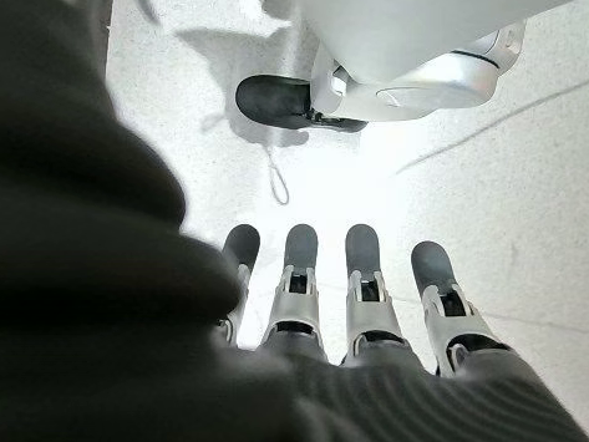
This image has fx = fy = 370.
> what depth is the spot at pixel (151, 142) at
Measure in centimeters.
47.6 cm from the camera.
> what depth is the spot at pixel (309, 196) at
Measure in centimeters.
49.3 cm from the camera.
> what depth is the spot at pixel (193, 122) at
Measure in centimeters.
47.7 cm from the camera.
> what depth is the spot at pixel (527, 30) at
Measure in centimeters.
46.8 cm from the camera.
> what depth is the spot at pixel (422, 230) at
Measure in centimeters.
49.9 cm from the camera.
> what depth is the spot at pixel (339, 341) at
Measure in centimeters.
52.1 cm from the camera.
